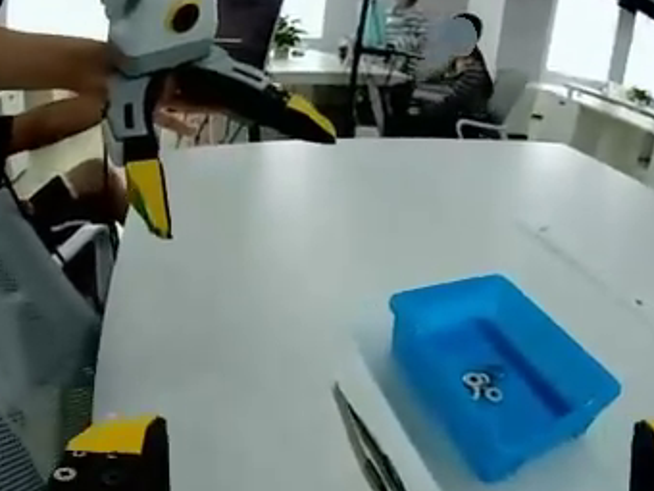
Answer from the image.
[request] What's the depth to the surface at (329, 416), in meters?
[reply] approx. 0.281 meters
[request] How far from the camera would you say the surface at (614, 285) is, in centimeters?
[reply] approx. 43.1 centimeters
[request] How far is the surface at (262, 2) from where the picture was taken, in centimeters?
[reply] approx. 86.8 centimeters
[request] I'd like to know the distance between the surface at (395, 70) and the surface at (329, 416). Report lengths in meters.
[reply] approx. 2.335 meters
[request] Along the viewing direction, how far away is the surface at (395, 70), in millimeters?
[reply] approx. 2260 millimeters
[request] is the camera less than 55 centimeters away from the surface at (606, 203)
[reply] no
